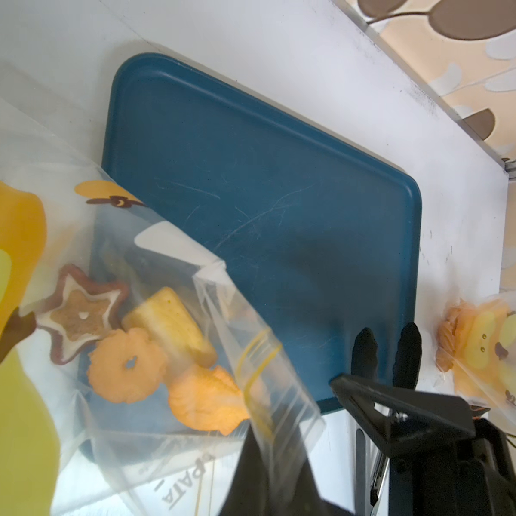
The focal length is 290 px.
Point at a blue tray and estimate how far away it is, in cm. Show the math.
Position in the image: (308, 213)
Edge pixels: (149, 54), (400, 330)
Apparent span = √((400 − 149)² + (330 − 54)²) = 373 px
Actual span ≈ 38.4 cm
Distance = focal length × actual span / apparent span = 290 × 38.4 / 373 = 29.9 cm
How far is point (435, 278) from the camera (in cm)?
44.6
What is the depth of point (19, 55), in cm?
16.8
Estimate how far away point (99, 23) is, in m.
0.190
